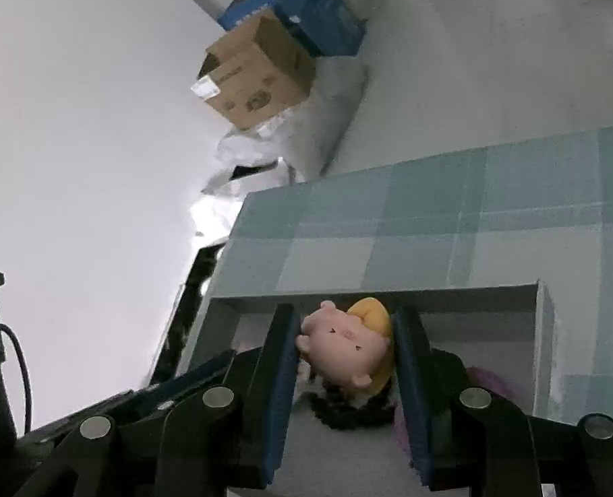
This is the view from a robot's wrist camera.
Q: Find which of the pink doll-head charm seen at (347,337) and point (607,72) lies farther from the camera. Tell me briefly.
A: Point (607,72) is deeper.
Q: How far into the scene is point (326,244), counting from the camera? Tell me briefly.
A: About 29.1 cm.
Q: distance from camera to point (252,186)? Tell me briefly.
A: It's about 108.2 cm away.
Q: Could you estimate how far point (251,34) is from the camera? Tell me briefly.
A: 95.6 cm from the camera.
